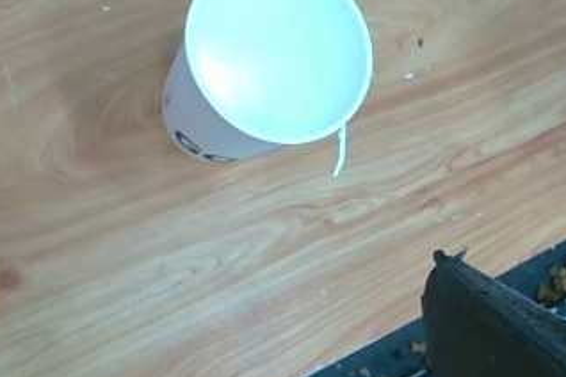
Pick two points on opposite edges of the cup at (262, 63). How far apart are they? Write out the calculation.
Real size ≈ 8.5 cm
Endpoints: (183, 38), (363, 95)
Apparent size = √((363 − 183)² + (95 − 38)²) = 189 px
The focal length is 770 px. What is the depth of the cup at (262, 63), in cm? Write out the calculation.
Distance from the camera = focal length × real size ÷ apparent size = 770 × 8.5 ÷ 189 = 34.6 cm
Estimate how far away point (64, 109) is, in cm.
42.1
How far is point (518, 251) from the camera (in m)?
0.488
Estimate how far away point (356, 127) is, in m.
0.471
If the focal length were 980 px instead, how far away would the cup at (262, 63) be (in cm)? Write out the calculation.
Distance from the camera = focal length × real size ÷ apparent size = 980 × 8.5 ÷ 189 = 44.1 cm
